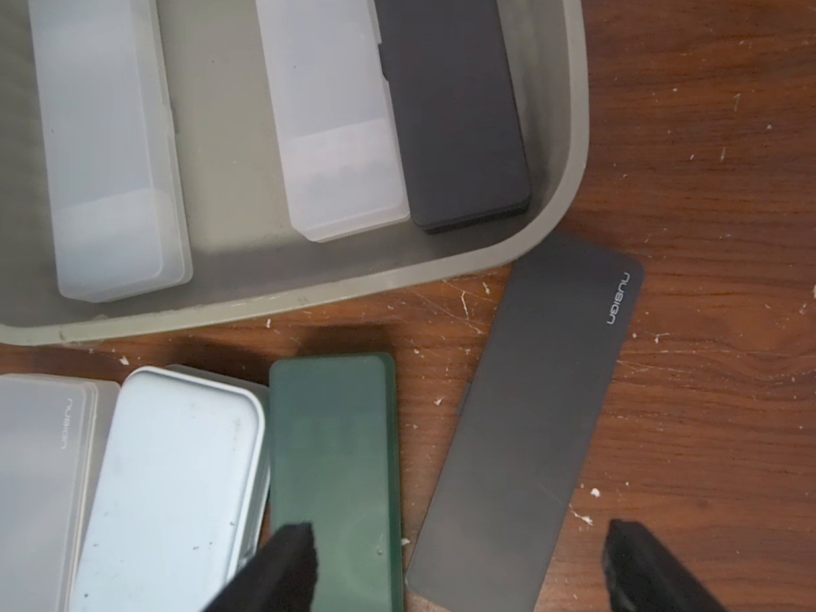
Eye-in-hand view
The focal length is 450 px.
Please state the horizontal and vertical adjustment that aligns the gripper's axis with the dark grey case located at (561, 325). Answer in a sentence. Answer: You'd move 6.5cm to the right and 3.4cm down.
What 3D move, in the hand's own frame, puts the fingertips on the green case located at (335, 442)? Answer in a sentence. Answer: It's 5.8cm to the left, 9.0cm down and 12.5cm forward.
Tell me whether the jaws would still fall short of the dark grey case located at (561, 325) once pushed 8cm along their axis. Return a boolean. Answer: True
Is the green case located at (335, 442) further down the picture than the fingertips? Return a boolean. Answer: False.
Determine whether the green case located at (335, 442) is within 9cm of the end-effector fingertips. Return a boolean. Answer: False
